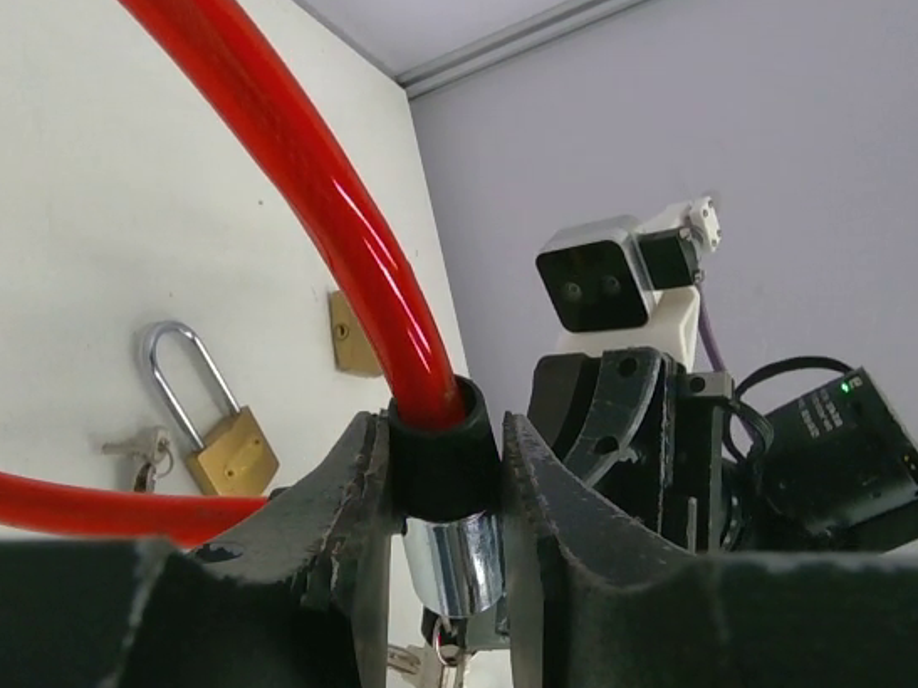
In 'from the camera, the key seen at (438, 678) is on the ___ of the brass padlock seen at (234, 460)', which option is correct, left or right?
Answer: right
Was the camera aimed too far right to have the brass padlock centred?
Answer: yes
